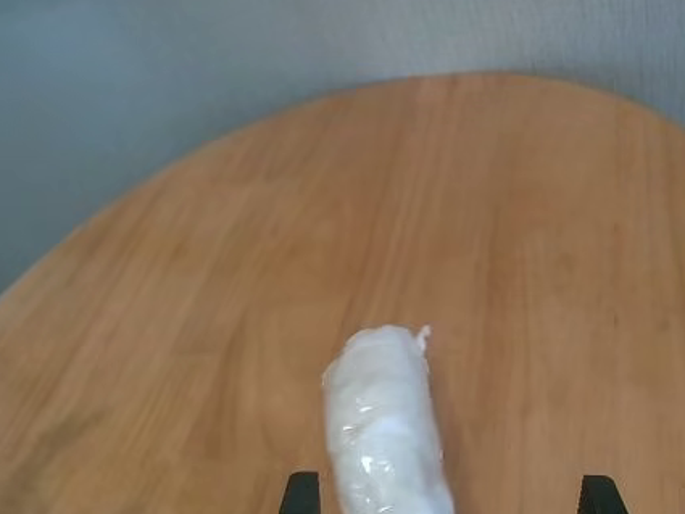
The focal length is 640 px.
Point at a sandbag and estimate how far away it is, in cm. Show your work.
Position in the image: (395, 474)
Opposite edges: (335, 480), (444, 465)
Apparent size = √((444 - 335)² + (480 - 465)²) = 110 px
Physical size ≈ 4.4 cm
Depth = focal length · physical size / apparent size = 640 · 4.4 / 110 = 25.6 cm
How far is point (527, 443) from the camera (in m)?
0.275
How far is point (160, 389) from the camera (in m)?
0.386
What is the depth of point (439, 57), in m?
0.499
